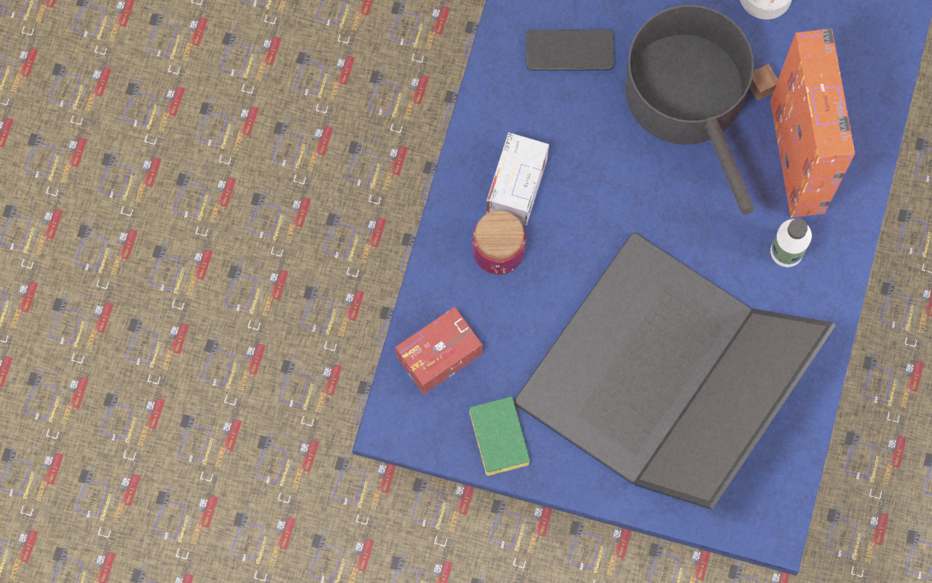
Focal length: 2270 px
The bottle seen at column 791, row 243 has a depth from the camera of 11.6ft.
From the lens, pixel column 543, row 58 is about 12.2ft away.
Going straight from the box seen at column 439, row 350 to the bottle seen at column 791, row 243 covers 1.9ft.
Between pixel column 382, row 323 and the jar seen at column 499, row 242, the one closer to the camera is the jar seen at column 499, row 242.
The distance of pixel column 382, row 323 from the jar seen at column 499, row 242 is about 2.6ft.
Seen from the camera, pixel column 596, row 436 lies at a depth of 11.6ft.
